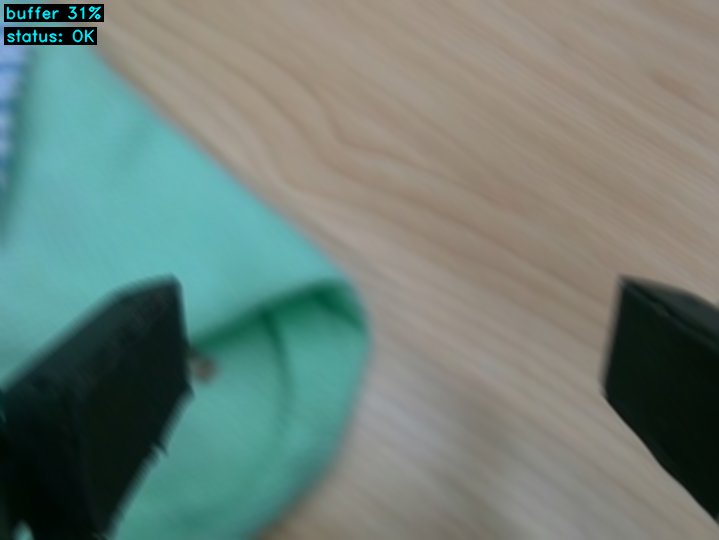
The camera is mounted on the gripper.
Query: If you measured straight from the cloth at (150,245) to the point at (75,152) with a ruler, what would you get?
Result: 40 millimetres
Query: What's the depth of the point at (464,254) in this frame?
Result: 160 millimetres
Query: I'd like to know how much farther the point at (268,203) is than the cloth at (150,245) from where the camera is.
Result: 22 millimetres
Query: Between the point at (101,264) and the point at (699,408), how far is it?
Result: 141 millimetres
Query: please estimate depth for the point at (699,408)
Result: 73 millimetres
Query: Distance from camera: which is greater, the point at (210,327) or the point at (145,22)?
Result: The point at (145,22)
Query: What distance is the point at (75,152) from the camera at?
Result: 151 millimetres
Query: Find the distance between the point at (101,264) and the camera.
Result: 140 millimetres
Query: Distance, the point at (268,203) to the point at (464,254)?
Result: 65 millimetres
